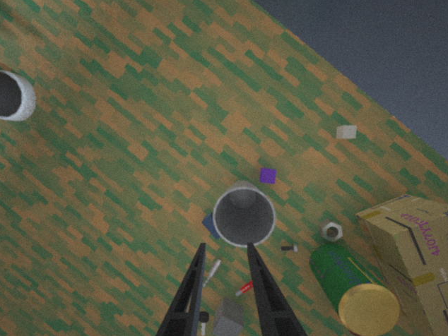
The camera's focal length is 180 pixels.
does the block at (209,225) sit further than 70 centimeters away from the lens no
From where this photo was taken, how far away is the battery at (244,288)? roughly 34.7 centimeters
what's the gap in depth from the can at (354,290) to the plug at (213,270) roughly 11.6 centimeters
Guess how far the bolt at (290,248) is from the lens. roughly 33.0 centimeters
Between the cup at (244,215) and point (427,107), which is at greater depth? point (427,107)
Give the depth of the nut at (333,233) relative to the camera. roughly 32.4 centimeters
